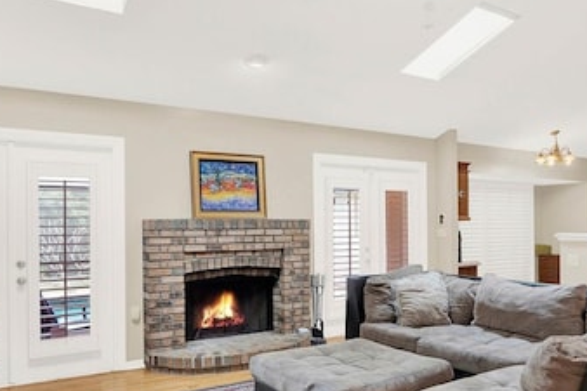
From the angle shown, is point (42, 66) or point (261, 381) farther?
point (42, 66)

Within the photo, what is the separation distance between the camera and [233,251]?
5608 mm

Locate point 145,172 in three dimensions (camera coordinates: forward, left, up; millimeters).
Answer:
(5323, 1349, 196)

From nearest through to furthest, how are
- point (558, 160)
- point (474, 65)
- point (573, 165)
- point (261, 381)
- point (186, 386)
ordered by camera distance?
point (261, 381), point (186, 386), point (474, 65), point (558, 160), point (573, 165)

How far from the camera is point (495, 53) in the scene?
5.16 m

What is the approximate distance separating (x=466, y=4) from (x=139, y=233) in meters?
3.50

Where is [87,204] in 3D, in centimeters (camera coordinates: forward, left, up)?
(510, 178, -9)

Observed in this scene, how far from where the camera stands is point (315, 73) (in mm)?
5169

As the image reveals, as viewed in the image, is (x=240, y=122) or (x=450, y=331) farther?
(x=240, y=122)

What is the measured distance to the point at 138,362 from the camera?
5191 millimetres

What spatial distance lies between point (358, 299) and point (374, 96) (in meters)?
2.18

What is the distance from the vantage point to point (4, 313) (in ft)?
15.6

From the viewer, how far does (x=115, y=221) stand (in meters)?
5.18

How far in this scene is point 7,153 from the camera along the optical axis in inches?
190

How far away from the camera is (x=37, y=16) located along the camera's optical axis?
13.1 feet

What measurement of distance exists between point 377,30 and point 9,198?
10.9ft

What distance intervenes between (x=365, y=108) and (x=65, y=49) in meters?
2.94

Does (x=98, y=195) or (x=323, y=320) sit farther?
(x=323, y=320)

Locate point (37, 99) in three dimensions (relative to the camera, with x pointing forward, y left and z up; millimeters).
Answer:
(4947, 2108, 784)

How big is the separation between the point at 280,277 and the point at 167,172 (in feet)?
5.19

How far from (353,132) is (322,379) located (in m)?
3.87

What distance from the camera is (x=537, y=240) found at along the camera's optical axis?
9.53 meters

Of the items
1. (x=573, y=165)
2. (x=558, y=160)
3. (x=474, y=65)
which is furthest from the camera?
(x=573, y=165)
